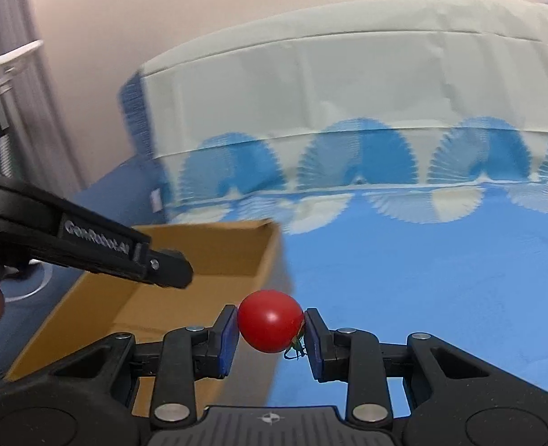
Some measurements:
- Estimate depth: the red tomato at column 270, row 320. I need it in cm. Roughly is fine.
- 13 cm
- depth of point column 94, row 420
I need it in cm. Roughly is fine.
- 5 cm
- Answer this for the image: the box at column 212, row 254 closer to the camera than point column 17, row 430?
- No
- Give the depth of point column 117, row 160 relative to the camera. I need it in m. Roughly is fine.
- 1.11 m
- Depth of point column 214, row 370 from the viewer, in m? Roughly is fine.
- 0.09 m
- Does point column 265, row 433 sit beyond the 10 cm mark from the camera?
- No
